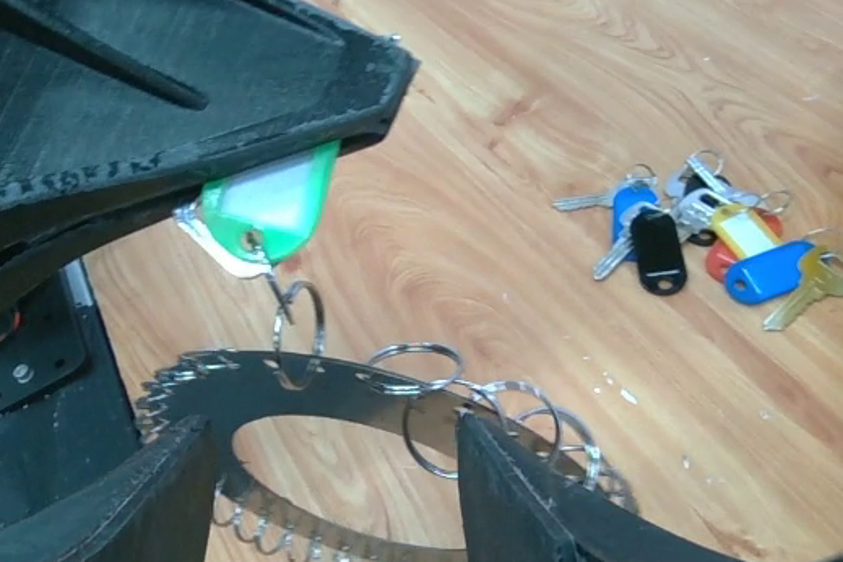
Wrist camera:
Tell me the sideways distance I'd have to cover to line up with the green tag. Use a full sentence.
I need to move sideways to line up with the green tag, and the move is 8 mm left.
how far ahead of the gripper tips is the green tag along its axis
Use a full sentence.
The axial distance from the jaws to the green tag is 17 mm.
